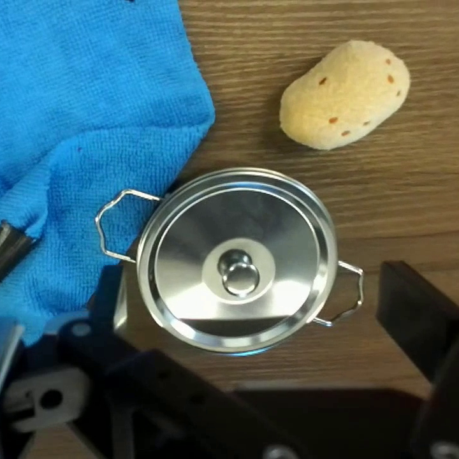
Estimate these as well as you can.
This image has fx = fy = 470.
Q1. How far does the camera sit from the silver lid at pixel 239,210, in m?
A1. Approximately 0.226 m.

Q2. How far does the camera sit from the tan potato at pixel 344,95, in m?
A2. Approximately 0.202 m.

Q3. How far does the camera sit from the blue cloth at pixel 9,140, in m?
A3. Approximately 0.233 m.

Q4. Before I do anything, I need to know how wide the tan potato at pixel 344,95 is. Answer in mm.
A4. Approximately 39 mm.

